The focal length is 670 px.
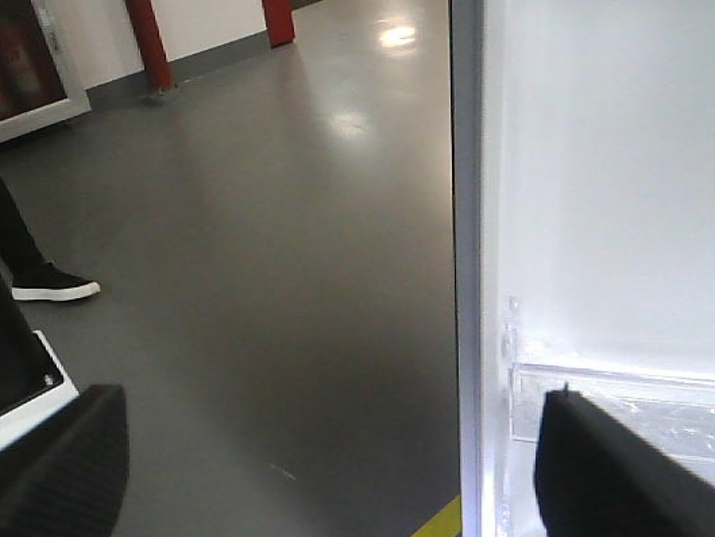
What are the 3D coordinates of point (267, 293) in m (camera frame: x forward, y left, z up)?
(1.842, 0.250, -0.071)

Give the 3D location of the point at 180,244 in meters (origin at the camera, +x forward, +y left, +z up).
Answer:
(2.080, 0.558, 0.073)

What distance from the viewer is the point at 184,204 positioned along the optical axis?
2.294 m

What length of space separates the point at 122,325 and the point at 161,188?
0.786 metres

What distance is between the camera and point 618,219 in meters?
0.481

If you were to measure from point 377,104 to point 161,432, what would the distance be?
182.6 cm

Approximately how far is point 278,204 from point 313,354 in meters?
0.755

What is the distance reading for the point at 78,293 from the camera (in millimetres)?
1844

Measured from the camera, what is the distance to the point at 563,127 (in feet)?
1.480

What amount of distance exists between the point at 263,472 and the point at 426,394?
0.414m

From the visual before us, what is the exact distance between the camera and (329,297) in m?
1.818

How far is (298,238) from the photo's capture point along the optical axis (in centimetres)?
206.4

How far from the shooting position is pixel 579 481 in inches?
4.09

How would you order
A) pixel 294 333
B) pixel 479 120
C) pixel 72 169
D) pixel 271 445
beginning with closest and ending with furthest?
pixel 479 120, pixel 271 445, pixel 294 333, pixel 72 169

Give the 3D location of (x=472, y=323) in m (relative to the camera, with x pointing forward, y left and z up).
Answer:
(0.553, -0.095, -0.046)

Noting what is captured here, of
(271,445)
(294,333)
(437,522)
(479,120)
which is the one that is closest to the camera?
(479,120)

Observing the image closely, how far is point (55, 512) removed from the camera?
9.0cm

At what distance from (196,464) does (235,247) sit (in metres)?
0.817

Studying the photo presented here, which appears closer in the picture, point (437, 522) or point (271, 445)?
point (437, 522)

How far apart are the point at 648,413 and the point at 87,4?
299.9 centimetres

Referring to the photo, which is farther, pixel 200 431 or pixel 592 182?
pixel 200 431

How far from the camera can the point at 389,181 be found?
2.307 m

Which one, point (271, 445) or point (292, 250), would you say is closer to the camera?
point (271, 445)
